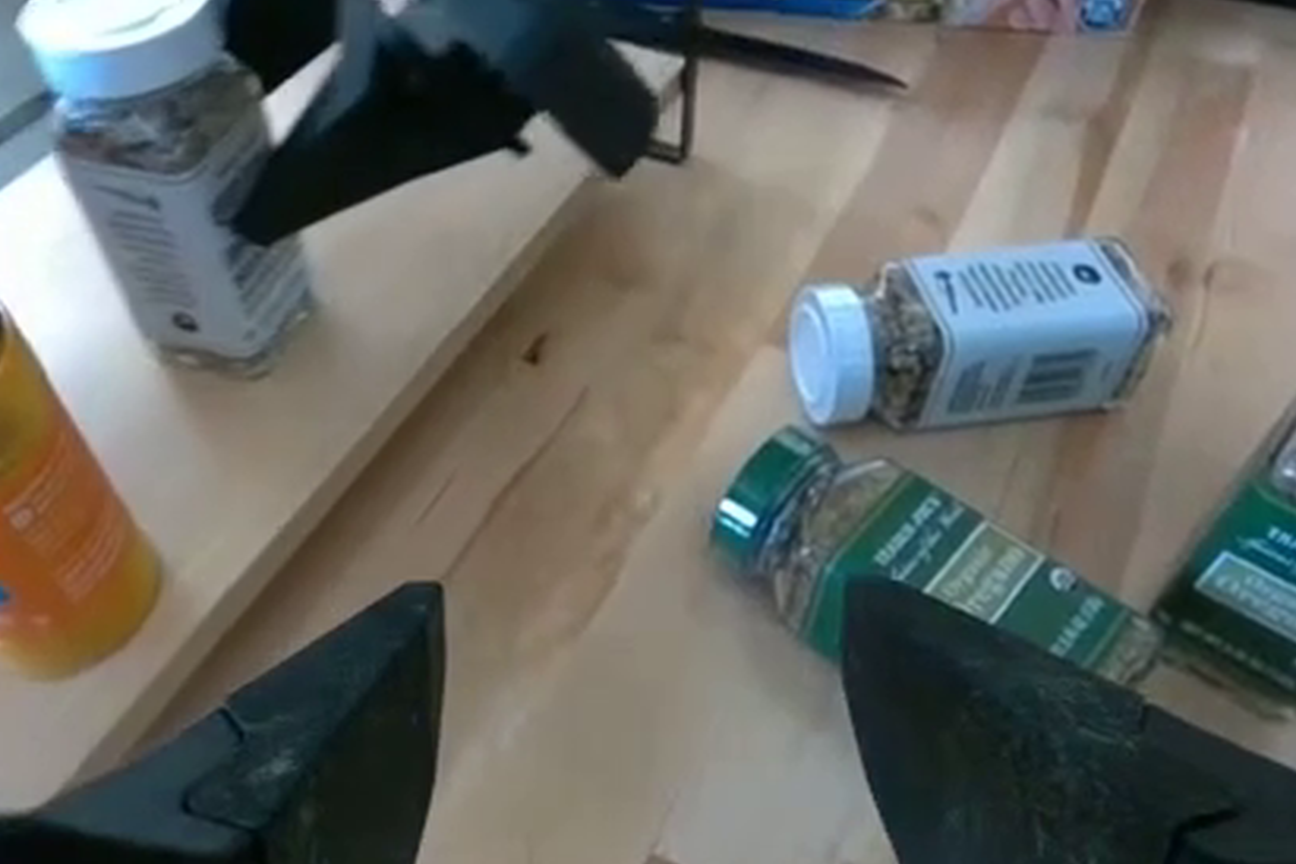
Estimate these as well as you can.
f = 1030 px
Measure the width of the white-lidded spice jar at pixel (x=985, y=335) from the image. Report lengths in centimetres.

Approximately 5.4 cm

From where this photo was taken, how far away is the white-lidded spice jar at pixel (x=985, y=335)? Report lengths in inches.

Approximately 12.1 in

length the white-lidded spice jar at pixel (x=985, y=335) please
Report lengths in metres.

Approximately 0.114 m

